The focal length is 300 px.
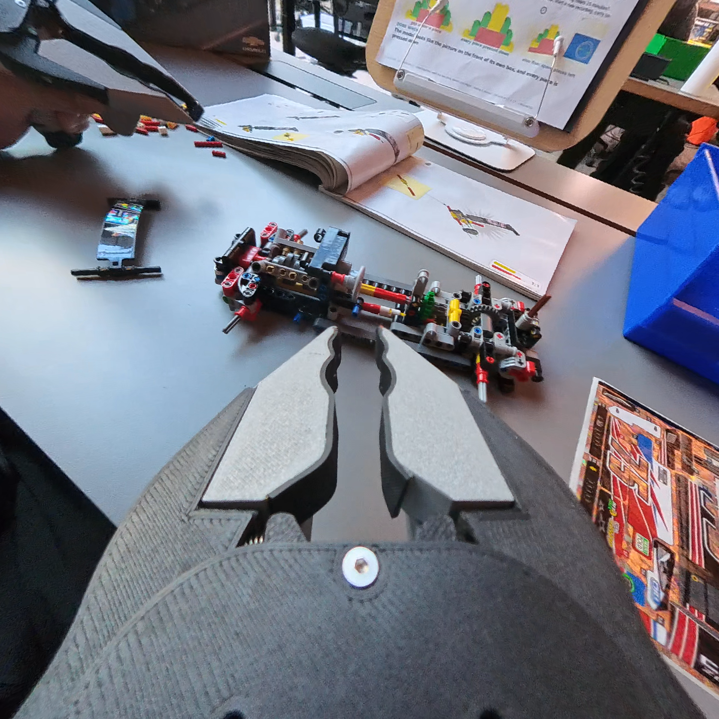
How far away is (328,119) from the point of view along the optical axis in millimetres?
427

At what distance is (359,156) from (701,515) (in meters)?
0.41

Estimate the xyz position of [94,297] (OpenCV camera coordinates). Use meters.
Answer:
(-0.188, -0.044, 0.214)

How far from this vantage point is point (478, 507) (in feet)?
0.21

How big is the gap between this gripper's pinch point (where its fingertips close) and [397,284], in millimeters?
119

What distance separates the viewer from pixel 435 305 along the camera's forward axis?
22.6cm

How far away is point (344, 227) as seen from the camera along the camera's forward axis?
318 mm

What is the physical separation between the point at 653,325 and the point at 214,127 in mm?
520

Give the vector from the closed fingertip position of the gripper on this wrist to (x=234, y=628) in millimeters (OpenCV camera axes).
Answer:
(-17, 52, -110)

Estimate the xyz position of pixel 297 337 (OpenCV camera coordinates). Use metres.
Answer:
(-0.045, -0.016, 0.221)

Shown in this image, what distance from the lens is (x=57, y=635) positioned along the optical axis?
167mm

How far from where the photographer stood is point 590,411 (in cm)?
22.3

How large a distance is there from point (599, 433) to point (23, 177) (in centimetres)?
53.3

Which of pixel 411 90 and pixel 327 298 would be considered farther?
pixel 411 90

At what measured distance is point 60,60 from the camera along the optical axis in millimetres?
229

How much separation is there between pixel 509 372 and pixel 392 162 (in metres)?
0.32

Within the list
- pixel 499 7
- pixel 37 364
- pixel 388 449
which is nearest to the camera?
pixel 388 449

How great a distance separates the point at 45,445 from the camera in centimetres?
15.5

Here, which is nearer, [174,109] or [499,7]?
[174,109]

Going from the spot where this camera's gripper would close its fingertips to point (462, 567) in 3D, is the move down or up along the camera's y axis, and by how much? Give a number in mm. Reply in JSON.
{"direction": "down", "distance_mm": 48}

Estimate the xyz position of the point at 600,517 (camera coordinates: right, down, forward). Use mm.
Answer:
(141, 93, 177)

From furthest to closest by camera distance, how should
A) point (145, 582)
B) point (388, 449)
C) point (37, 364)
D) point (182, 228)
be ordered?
point (182, 228), point (37, 364), point (388, 449), point (145, 582)

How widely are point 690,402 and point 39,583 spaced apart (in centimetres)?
47.0

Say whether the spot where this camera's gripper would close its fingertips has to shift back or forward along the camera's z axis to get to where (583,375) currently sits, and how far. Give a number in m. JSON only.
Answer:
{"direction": "forward", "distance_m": 0.091}

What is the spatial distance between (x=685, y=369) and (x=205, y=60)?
867mm

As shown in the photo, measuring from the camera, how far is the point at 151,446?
0.16 m

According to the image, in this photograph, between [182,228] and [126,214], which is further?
[182,228]
